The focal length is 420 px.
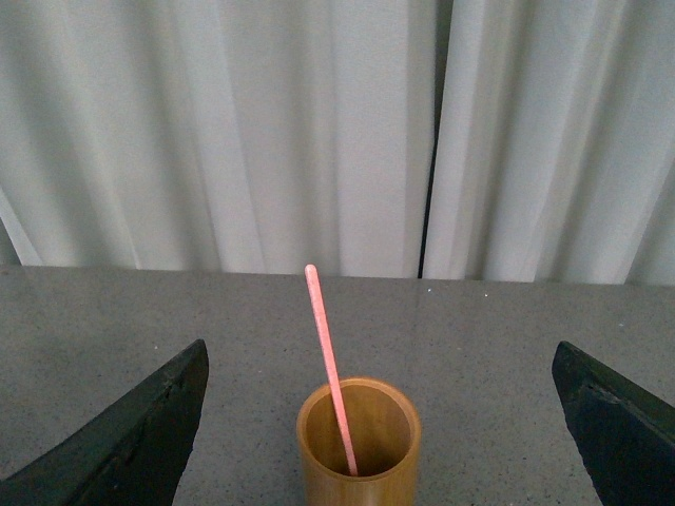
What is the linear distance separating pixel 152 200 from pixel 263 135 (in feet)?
0.686

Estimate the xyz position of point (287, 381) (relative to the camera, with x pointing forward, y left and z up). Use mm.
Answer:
(474, 57, -139)

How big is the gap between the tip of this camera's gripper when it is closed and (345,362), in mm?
412

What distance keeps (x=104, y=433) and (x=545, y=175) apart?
60.2 cm

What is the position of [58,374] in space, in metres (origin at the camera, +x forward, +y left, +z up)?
(0.491, 0.330, -0.138)

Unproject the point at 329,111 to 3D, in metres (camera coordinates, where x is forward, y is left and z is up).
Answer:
(0.560, 0.011, 0.197)

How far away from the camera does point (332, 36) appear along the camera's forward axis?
495mm

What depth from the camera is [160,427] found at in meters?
0.078

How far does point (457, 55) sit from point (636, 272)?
0.454 m

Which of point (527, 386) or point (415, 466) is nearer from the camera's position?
point (415, 466)

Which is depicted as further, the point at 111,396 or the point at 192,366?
the point at 111,396

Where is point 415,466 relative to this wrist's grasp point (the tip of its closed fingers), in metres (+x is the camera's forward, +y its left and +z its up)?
(0.165, -0.041, -0.110)

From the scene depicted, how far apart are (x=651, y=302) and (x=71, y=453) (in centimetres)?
72.0

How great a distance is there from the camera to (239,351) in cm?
51.8

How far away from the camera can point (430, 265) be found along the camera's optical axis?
2.142 ft

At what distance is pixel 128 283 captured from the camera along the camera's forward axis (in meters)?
0.653

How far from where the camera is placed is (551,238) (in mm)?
633

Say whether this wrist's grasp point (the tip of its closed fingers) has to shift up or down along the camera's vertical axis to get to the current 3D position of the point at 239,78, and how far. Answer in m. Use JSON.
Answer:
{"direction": "up", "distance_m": 0.240}

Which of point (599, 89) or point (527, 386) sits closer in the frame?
point (527, 386)

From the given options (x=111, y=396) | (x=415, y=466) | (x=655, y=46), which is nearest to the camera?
(x=415, y=466)

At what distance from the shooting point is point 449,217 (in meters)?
0.603

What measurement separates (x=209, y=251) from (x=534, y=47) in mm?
556

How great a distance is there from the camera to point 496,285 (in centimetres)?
63.3

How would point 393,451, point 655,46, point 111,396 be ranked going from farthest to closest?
point 655,46
point 111,396
point 393,451

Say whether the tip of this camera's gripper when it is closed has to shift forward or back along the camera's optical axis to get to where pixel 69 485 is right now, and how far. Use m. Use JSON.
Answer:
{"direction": "back", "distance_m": 0.042}

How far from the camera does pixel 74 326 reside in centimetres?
56.6

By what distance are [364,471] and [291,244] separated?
37.7 centimetres
